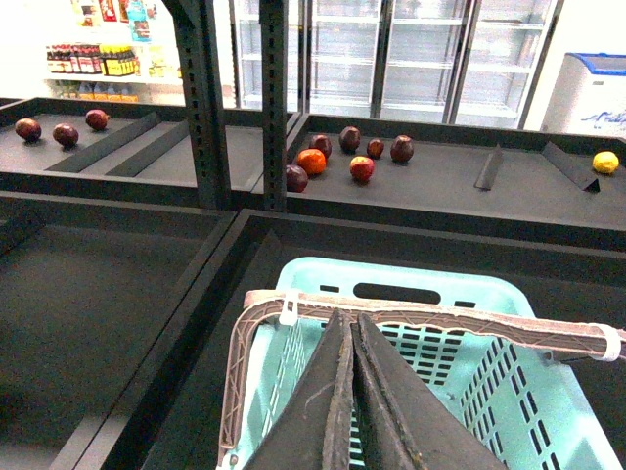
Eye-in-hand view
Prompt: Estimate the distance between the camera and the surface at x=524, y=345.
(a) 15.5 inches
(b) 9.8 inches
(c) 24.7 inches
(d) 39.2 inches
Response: b

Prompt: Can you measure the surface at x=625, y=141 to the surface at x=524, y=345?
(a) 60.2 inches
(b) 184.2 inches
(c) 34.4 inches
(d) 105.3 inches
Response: a

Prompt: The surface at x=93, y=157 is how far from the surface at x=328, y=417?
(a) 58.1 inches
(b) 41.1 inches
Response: a

